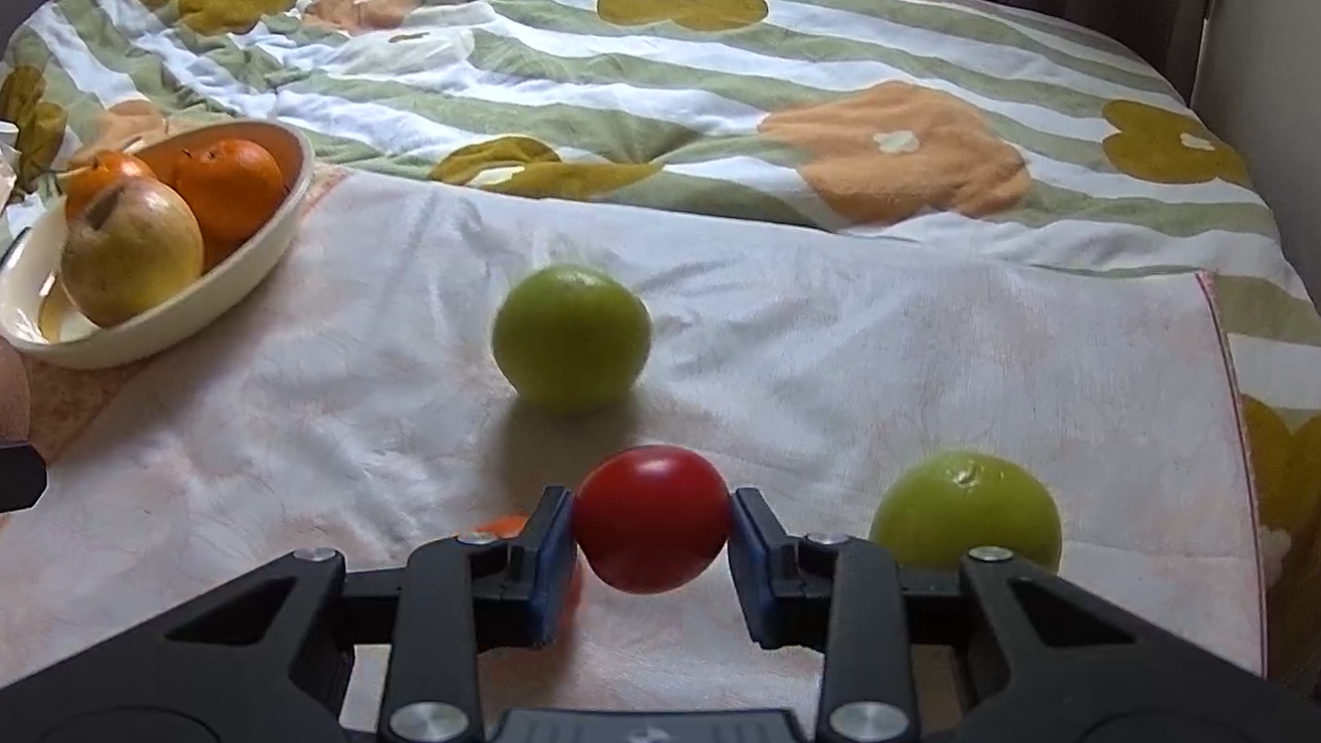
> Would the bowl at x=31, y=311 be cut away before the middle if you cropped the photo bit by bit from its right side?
No
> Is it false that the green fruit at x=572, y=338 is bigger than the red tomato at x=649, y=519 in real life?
No
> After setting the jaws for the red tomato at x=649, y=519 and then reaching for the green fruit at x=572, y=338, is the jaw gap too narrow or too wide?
Too narrow
